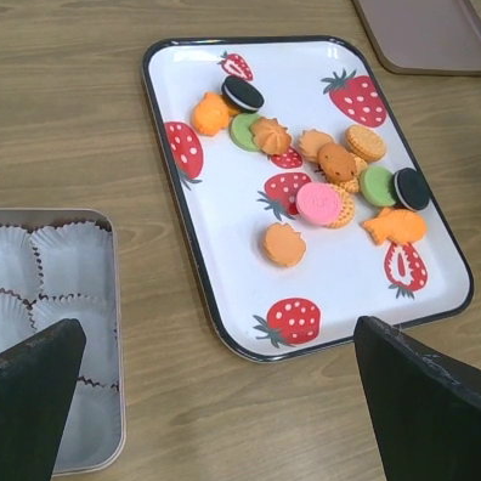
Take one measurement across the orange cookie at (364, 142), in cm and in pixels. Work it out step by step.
Actual size ≈ 4.6 cm
Opposite edges: (349, 127), (380, 158)
Size in pixels = √((380 - 349)² + (158 - 127)²) = 44 px
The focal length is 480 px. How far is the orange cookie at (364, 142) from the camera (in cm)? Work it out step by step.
Depth = focal length × actual size / size in pixels = 480 × 4.6 / 44 = 50.2 cm
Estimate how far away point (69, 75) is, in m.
0.47
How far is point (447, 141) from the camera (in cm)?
55.5
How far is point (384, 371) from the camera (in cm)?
12.5
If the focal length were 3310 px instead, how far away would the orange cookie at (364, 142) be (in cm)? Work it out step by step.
Depth = focal length × actual size / size in pixels = 3310 × 4.6 / 44 = 346.0 cm
